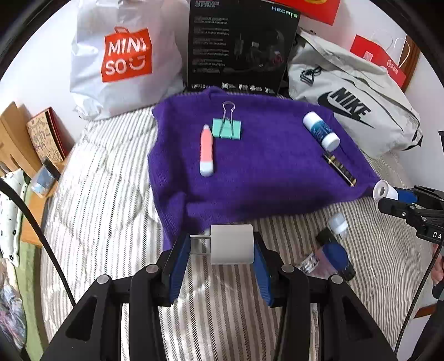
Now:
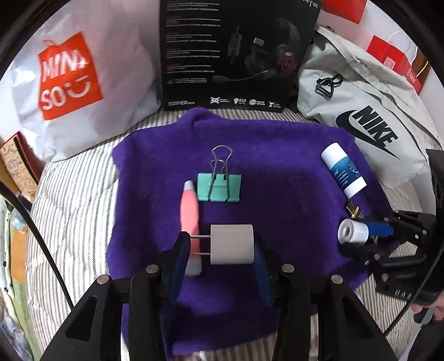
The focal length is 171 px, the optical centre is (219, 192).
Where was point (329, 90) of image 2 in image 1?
[311, 78]
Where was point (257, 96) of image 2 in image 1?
[256, 83]
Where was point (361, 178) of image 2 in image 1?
[334, 134]
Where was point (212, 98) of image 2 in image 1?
[223, 84]
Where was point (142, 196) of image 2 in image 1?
[175, 131]
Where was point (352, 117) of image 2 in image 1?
[329, 96]
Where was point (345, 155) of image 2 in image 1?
[320, 120]
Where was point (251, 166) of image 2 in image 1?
[249, 123]
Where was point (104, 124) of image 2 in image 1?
[146, 93]
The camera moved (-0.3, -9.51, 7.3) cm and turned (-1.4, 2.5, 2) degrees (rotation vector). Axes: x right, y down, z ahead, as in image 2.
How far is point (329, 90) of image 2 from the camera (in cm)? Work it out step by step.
Same point in image 1: (311, 78)
Lens distortion: too large to triangulate
Depth by eye ≈ 20.5 cm
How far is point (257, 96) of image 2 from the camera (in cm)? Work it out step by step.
Same point in image 1: (256, 83)
Lens distortion: too large to triangulate
Depth by eye ≈ 24.3 cm
